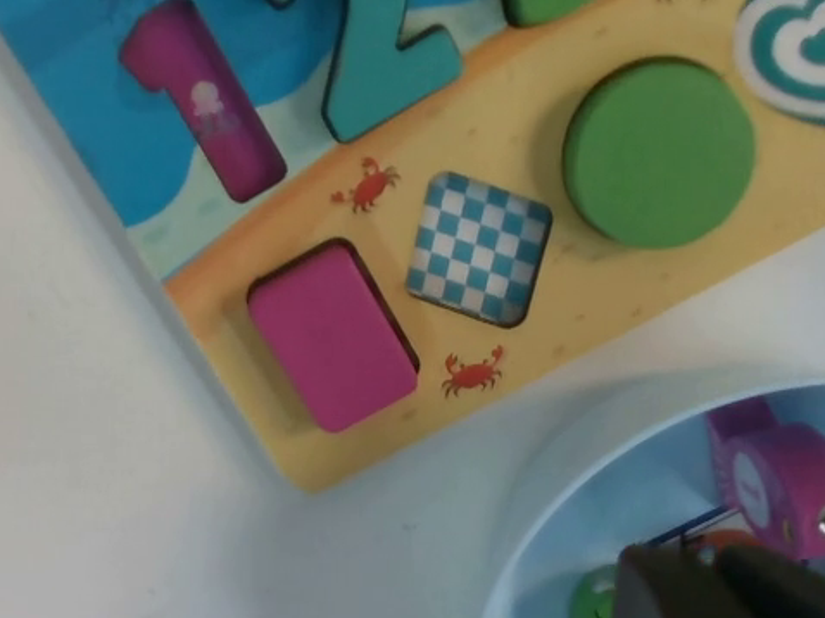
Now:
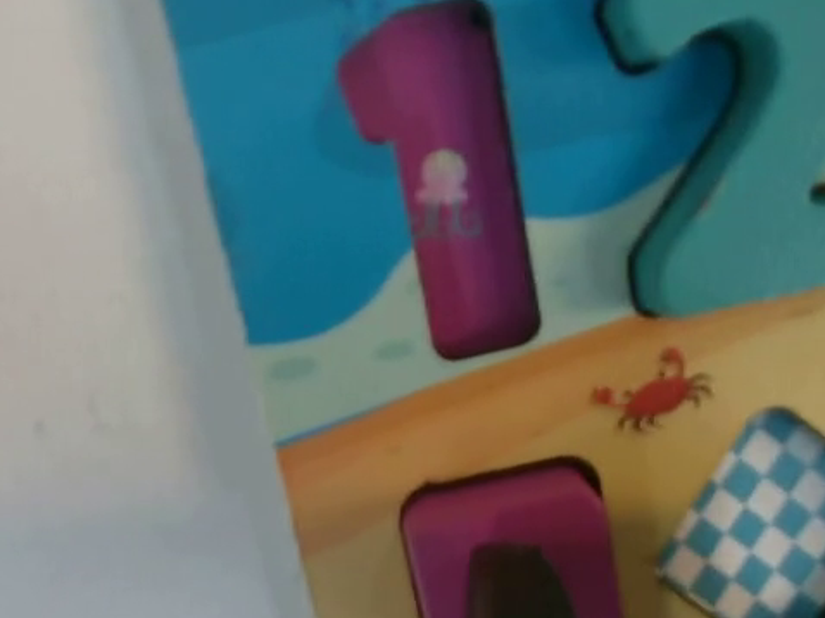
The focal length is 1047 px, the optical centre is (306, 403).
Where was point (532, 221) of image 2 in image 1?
[259, 109]
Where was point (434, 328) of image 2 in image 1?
[227, 187]
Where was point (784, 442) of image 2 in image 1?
[464, 192]
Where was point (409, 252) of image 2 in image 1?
[197, 147]
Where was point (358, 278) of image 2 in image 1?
[174, 172]
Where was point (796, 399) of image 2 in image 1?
[451, 165]
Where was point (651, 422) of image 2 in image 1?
[371, 204]
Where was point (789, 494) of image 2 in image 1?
[480, 223]
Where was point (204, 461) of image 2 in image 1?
[133, 307]
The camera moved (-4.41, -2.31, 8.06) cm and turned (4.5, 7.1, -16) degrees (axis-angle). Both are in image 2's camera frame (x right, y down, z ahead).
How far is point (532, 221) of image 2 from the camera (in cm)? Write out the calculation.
Same point in image 1: (259, 109)
Lens distortion: small
With the camera's turn undone = (259, 109) rotated by (-4.5, -7.1, 16) degrees = (203, 174)
Shift in x = 203 − 532 = -329 px
Pixels from centre = 203 − 306 = -103 px
Depth = (focal length × move right − pixels from centre × move ahead) / shift = (1047 × (-4.41) − (-103) × 8.06) / (-329) = (-4617.27 − (-830.18)) / (-329) = -3787.09 / (-329) = 11.5 cm
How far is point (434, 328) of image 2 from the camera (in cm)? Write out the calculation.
Same point in image 1: (227, 187)
Lens distortion: small
With the camera's turn undone = (227, 187) rotated by (-4.5, -7.1, 16) degrees = (150, 237)
Shift in x = 150 − 434 = -284 px
Pixels from centre = 150 − 306 = -156 px
Depth = (focal length × move right − pixels from centre × move ahead) / shift = (1047 × (-4.41) − (-156) × 8.06) / (-284) = (-4617.27 − (-1257.36)) / (-284) = -3359.91 / (-284) = 11.8 cm
